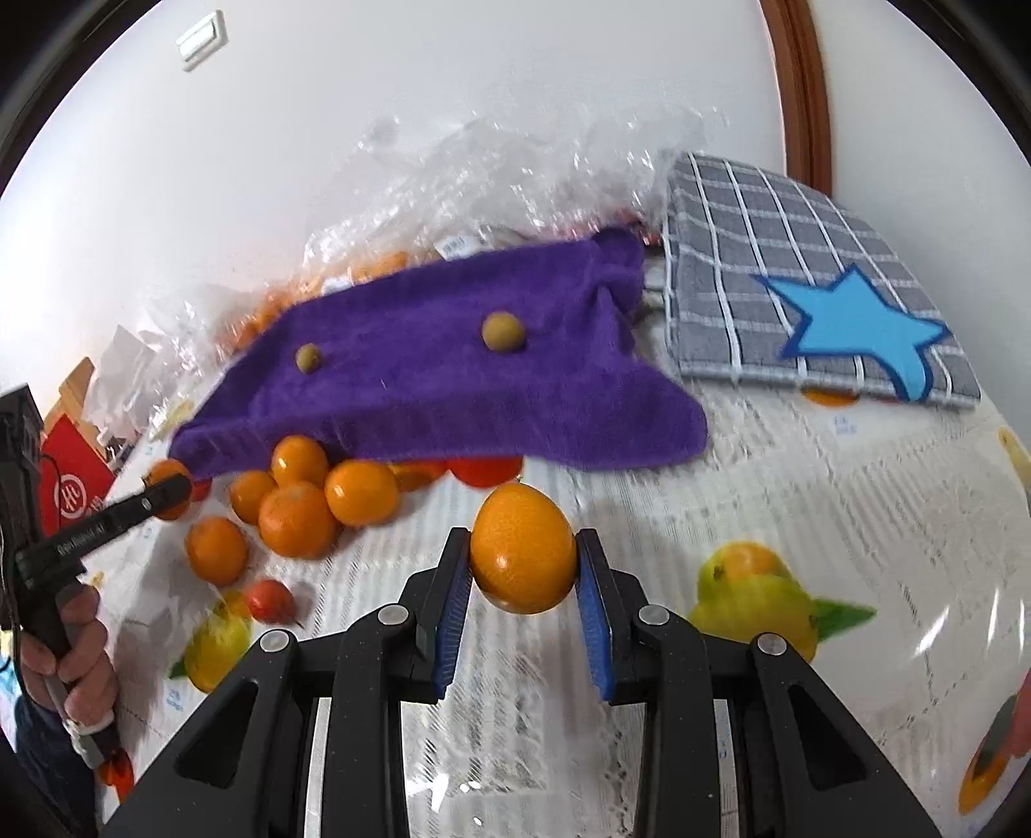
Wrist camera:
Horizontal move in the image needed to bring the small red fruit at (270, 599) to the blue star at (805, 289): right.
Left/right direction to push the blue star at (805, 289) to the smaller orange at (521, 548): left.
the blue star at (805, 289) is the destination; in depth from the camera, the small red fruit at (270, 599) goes farther
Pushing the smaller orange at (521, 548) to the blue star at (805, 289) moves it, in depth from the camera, farther
